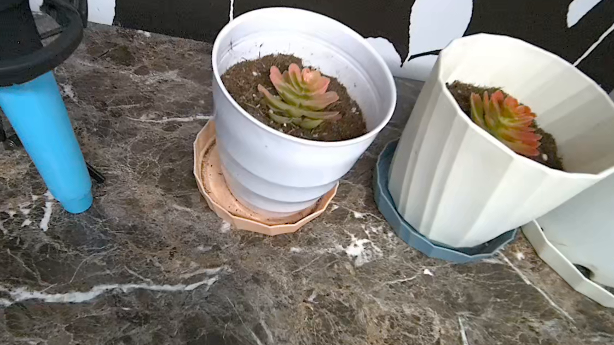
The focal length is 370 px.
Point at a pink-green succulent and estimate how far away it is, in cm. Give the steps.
Pixel: (304, 95)
Endpoints: (268, 107), (329, 83)
Size in the image = √((329 - 268)² + (107 - 83)²) = 66 px
Real size ≈ 5.0 cm
Depth = focal length · real size / size in the image = 370 · 5.0 / 66 = 28.0 cm
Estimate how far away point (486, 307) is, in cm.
30.7
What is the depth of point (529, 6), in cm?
42.1
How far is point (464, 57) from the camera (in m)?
0.318
